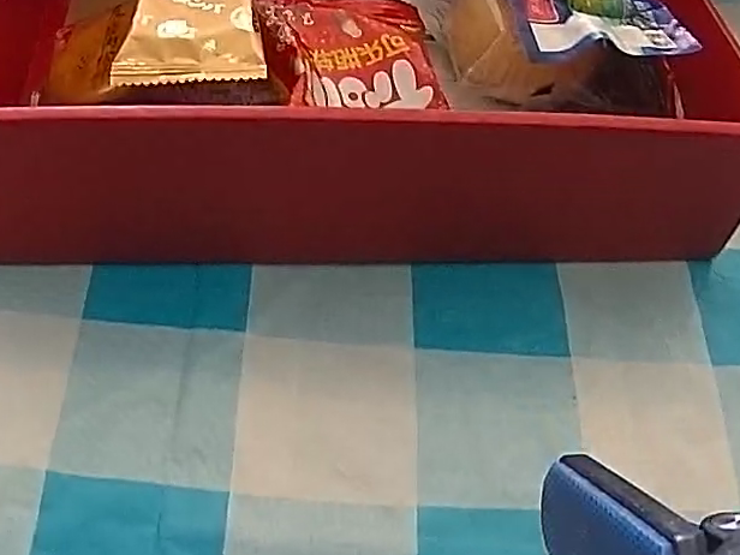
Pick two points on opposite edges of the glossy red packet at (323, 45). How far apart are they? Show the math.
Physical size ≈ 5.9 cm
Edges: (265, 43), (429, 51)
Size in pixels = √((429 − 265)² + (51 − 43)²) = 164 px
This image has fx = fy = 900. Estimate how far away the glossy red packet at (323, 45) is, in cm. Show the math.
Distance = focal length × physical size / size in pixels = 900 × 5.9 / 164 = 32.4 cm
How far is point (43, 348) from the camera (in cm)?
28.2
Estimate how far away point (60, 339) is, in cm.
28.5
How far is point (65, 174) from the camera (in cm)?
26.8
